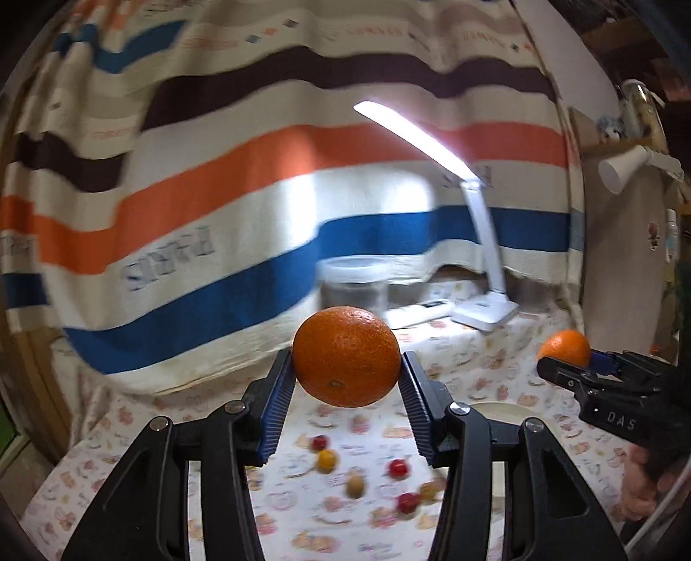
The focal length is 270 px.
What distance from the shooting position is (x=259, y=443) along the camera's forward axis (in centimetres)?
6.6

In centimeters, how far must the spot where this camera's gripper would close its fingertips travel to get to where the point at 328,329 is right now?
3.0

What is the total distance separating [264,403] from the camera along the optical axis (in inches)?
3.13

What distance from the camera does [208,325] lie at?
0.920 feet

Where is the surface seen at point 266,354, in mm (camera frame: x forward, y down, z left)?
(303, 80, 93)

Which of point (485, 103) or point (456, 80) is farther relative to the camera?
point (456, 80)

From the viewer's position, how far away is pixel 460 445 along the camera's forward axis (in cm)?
6.1

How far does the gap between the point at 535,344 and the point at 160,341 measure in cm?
59.7

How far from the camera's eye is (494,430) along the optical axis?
6.7 centimetres

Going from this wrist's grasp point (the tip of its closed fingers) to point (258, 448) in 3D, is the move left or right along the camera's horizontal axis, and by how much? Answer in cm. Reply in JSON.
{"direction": "left", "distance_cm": 2.5}

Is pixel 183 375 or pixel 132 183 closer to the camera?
pixel 132 183

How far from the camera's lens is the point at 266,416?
0.074 m

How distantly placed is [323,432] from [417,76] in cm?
59.4

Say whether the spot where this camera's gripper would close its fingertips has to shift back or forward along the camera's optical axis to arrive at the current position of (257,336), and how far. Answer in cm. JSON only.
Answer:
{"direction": "forward", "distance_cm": 16.2}

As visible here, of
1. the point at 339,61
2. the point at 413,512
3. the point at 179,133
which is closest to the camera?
the point at 413,512

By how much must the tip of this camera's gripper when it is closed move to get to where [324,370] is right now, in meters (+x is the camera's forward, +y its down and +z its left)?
(-0.027, -0.001, 0.008)

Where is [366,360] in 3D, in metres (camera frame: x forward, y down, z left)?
(0.102, 0.029, -0.009)

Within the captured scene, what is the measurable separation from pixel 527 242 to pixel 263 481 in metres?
0.512

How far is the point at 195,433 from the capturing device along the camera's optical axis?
67mm

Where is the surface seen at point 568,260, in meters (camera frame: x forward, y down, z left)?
(0.320, -0.045, -0.370)

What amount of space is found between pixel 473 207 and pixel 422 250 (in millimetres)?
105

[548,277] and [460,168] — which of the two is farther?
[548,277]

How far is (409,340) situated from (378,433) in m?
0.151

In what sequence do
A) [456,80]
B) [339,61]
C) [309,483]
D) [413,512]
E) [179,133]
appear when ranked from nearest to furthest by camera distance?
[413,512]
[179,133]
[309,483]
[339,61]
[456,80]

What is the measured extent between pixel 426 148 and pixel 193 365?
14.84 inches

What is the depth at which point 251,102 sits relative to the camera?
0.826ft

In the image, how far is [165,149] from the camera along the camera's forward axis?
0.751ft
